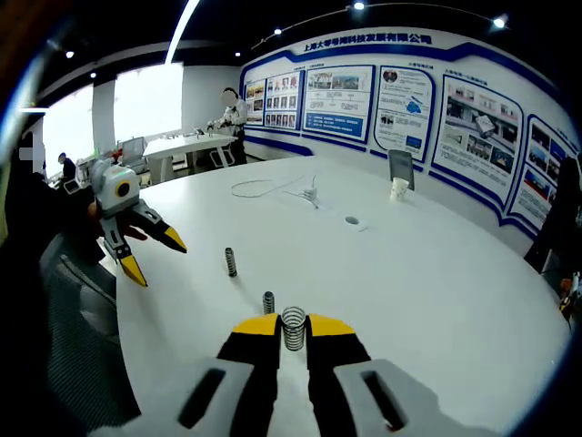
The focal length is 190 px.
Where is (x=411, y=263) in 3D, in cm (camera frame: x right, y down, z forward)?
(27.2, 8.9, 37.9)

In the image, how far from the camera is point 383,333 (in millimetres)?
236

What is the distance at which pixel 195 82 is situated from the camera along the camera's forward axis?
10.140ft

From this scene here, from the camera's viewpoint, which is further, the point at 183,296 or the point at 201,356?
the point at 183,296

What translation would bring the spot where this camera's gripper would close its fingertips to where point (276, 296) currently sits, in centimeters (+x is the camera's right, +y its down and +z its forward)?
(-3.2, 5.3, 17.0)

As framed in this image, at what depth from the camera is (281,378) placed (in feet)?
0.590

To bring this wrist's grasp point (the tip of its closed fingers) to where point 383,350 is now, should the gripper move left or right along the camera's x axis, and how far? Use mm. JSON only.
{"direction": "right", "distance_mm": 125}

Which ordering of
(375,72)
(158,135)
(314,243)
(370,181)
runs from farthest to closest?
(158,135)
(375,72)
(370,181)
(314,243)

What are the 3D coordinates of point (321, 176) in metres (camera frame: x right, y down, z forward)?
(0.129, -0.230, 0.873)

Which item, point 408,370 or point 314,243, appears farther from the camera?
point 314,243

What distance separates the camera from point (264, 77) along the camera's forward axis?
118.94 inches

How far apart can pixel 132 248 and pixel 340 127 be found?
8.404ft

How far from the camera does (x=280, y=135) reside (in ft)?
10.600

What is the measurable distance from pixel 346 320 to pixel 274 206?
15.40 inches

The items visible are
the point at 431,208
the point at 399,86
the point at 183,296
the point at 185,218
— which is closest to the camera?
the point at 183,296

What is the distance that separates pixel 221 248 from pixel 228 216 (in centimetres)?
13.7

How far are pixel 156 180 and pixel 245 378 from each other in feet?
9.567

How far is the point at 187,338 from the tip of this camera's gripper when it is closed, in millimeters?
200

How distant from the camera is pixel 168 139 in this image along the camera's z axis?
8.468 ft

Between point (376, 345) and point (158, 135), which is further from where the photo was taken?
point (158, 135)

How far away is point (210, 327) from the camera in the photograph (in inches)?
9.06

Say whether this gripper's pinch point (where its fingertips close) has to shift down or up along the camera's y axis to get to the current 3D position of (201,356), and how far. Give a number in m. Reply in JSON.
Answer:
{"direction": "down", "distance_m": 0.112}

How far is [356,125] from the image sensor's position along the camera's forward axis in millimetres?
2066

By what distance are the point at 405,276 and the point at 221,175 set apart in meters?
0.799

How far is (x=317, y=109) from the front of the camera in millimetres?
2419

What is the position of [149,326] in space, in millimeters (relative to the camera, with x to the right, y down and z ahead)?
(-223, 156, 202)

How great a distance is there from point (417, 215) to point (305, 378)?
0.656 metres
